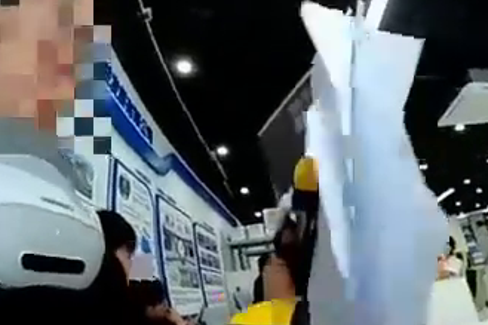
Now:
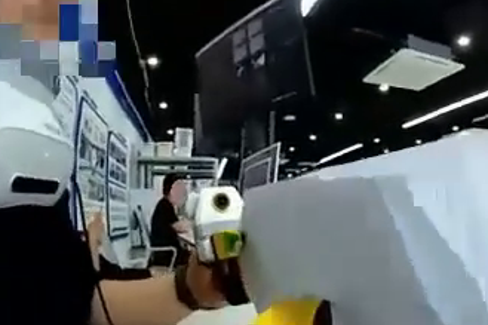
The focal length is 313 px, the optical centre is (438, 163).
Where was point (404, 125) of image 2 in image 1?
out of view
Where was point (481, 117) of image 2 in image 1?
out of view
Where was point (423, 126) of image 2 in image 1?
out of view
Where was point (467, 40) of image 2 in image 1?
out of view
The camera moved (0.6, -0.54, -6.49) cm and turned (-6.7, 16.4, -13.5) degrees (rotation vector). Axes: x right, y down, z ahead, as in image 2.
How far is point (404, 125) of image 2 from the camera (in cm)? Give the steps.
Match in image 1: out of view, so can't triangulate
Depth ≈ 596.5 cm
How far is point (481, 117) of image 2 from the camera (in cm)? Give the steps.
Match in image 1: out of view, so can't triangulate
Depth ≈ 599.3 cm
